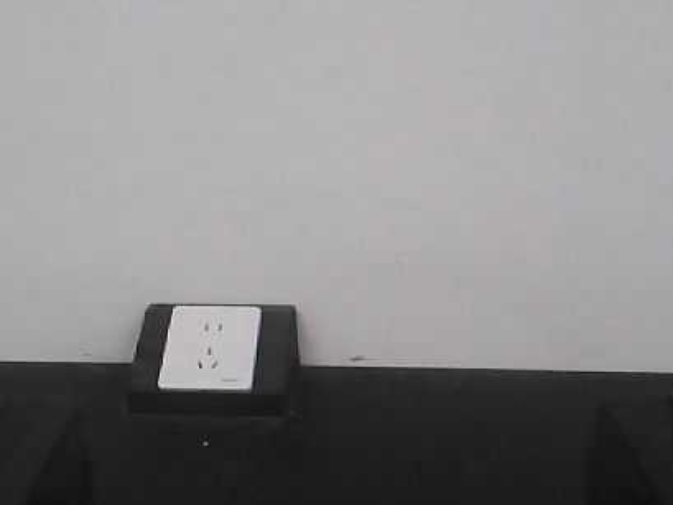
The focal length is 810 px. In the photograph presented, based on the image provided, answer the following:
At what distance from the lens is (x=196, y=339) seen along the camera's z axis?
2.533 ft

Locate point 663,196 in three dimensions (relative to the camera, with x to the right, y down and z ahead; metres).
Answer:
(0.291, -0.050, 0.724)

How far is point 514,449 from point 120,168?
43.2cm

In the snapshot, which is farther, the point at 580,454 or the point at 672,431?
the point at 580,454

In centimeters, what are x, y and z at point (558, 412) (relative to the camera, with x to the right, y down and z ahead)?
(19.7, 14.1, 72.4)

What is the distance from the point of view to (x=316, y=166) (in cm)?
74.3

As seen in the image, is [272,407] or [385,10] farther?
[272,407]

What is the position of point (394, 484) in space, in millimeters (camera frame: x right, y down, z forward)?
(45, 183, 645)

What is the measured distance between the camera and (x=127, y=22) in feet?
2.33

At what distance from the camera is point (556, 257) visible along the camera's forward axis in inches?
29.70

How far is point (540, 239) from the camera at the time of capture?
749 millimetres

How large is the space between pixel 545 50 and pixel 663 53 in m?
0.10

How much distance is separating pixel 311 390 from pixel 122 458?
0.18 m

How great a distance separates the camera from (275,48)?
0.71m

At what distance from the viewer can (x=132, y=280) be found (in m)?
0.80

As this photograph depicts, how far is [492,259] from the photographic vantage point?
761 mm

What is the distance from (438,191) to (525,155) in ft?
0.27

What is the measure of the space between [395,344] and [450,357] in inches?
2.16

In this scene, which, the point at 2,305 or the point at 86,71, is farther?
the point at 2,305

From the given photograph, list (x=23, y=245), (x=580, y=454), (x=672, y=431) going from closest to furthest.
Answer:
(x=672, y=431) → (x=580, y=454) → (x=23, y=245)

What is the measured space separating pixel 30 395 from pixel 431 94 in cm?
47.1

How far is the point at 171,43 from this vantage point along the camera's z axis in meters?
0.71

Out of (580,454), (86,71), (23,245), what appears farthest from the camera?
(23,245)
